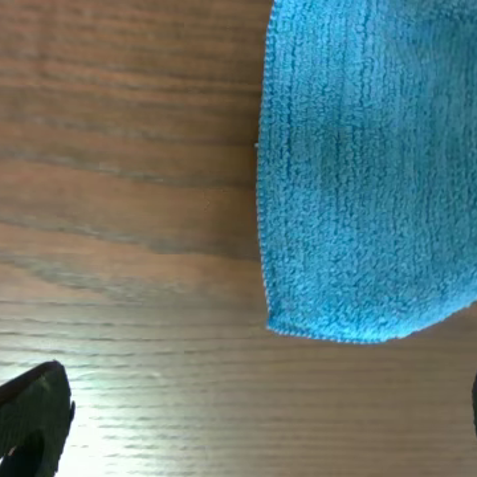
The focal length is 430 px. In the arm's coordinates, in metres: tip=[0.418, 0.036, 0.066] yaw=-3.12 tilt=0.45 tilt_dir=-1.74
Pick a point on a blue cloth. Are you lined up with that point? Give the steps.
Blue cloth: pixel (473, 119)
Going straight down, the gripper lands at: (248, 326)
Gap right in the picture: about 0.088 m
Gap up in the picture: about 0.082 m
Picture right, in the arm's axes = (cos(yaw), sin(yaw)) = (cos(-3.12), sin(-3.12)) = (-1.000, -0.022)
Picture up, in the arm's axes = (-sin(yaw), cos(yaw)) = (0.022, -1.000)
Move = gap right * picture right + gap up * picture up = 0.088 * (-1.000, -0.022) + 0.082 * (0.022, -1.000) = (-0.086, -0.084) m
New position = tip + move = (0.418, 0.036) + (-0.086, -0.084) = (0.332, -0.048) m
Distance to move = sqrt((-0.086)^2 + (-0.084)^2) = 0.120 m
Lined up (within 0.02 m)? 0.120 >= 0.02, so no
